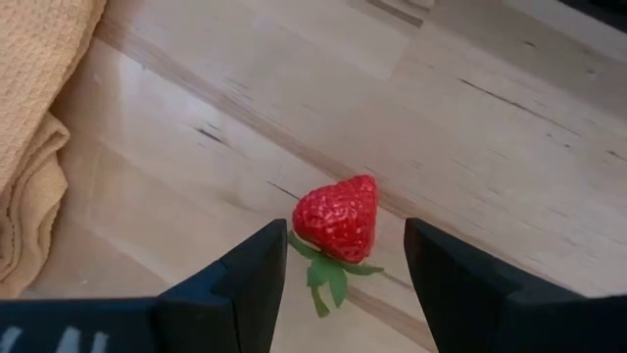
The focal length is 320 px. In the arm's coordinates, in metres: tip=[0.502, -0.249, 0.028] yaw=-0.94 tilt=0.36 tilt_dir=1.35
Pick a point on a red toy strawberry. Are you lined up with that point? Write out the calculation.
Red toy strawberry: at (334, 217)
Spot straight below the gripper: (351, 229)
Gap right in the picture: about -0.006 m
Gap up in the picture: about 0.004 m
Picture right, in the arm's axes = (cos(yaw), sin(yaw)) = (cos(-0.94), sin(-0.94)) = (0.590, -0.808)
Picture up, in the arm's axes = (-sin(yaw), cos(yaw)) = (0.808, 0.590)
Move = gap right * picture right + gap up * picture up = -0.006 * (0.590, -0.808) + 0.004 * (0.808, 0.590) = (0.000, 0.007) m
Goal = tip + move = (0.502, -0.249) + (0.000, 0.007) = (0.502, -0.242) m
Length of the move = sqrt(0.000^2 + 0.007^2) = 0.007 m
Lined up (within 0.02 m)? 0.007 < 0.02, so yes
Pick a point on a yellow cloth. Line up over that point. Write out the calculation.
Yellow cloth: at (46, 25)
Spot straight below the gripper: (351, 229)
Gap right in the picture: about -0.126 m
Gap up in the picture: about 0.078 m
Picture right, in the arm's axes = (cos(yaw), sin(yaw)) = (cos(-0.94), sin(-0.94)) = (0.590, -0.808)
Picture up, in the arm's axes = (-sin(yaw), cos(yaw)) = (0.808, 0.590)
Move = gap right * picture right + gap up * picture up = -0.126 * (0.590, -0.808) + 0.078 * (0.808, 0.590) = (-0.011, 0.148) m
Goal = tip + move = (0.502, -0.249) + (-0.011, 0.148) = (0.491, -0.101) m
Length of the move = sqrt((-0.011)^2 + 0.148^2) = 0.148 m
Lined up to begin with (within 0.02 m)? 0.148 >= 0.02, so no
